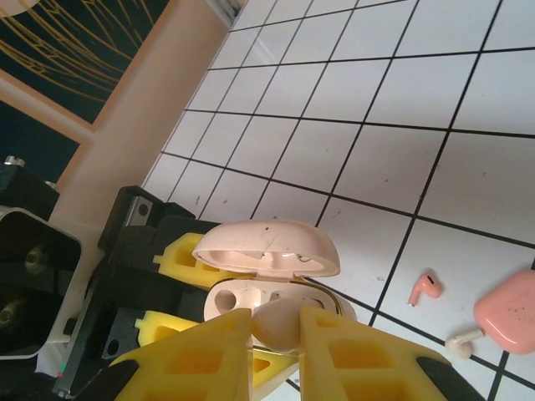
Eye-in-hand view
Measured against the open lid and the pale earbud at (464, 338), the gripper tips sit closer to the open lid.
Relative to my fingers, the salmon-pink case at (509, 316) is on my right.
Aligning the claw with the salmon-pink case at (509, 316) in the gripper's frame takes 173 millimeters to the right and 106 millimeters down.
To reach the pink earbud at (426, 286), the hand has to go right.
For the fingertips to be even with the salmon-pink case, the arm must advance 108 millimeters.
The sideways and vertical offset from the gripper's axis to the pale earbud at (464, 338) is 154 millimeters to the right and 139 millimeters down.
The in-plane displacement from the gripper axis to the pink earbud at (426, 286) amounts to 135 millimeters to the right and 118 millimeters down.
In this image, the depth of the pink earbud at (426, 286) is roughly 283 millimeters.
